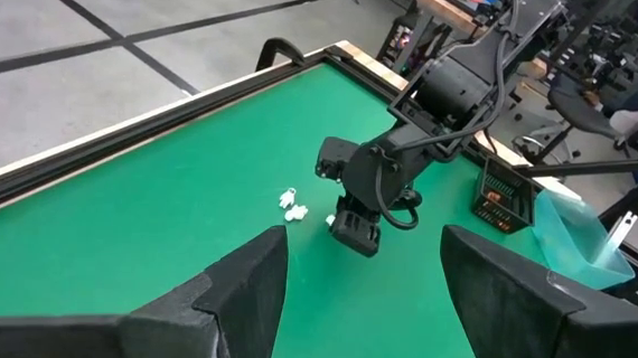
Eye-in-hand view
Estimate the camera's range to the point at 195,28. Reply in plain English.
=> Measured from the camera, the point at 195,28 is 2.26 meters away.
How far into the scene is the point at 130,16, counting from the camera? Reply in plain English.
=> The distance from the camera to the point at 130,16 is 2.10 meters.
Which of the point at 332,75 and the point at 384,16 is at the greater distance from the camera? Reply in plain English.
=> Between the point at 384,16 and the point at 332,75, the one that lies farther from the camera is the point at 384,16.
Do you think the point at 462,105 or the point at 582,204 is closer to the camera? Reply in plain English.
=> Looking at the point at 462,105 and the point at 582,204, the camera sits closer to the point at 462,105.
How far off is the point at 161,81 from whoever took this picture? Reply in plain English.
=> The point at 161,81 appears at a camera distance of 1.80 meters.
